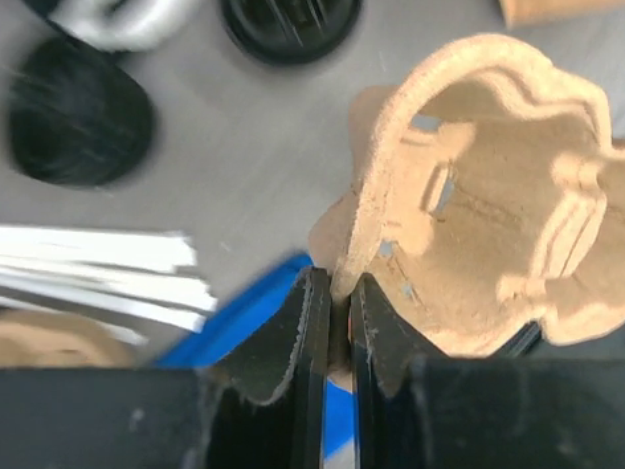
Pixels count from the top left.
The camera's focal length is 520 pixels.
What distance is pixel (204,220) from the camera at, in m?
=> Looks like 0.421 m.
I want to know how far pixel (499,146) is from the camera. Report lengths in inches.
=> 7.0 in or so.
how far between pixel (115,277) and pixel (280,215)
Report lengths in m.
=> Straight line: 0.138 m.
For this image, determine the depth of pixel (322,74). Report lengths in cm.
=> 40.4 cm.
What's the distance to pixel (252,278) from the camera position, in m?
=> Approximately 0.428 m.
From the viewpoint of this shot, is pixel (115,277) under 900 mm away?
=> Yep
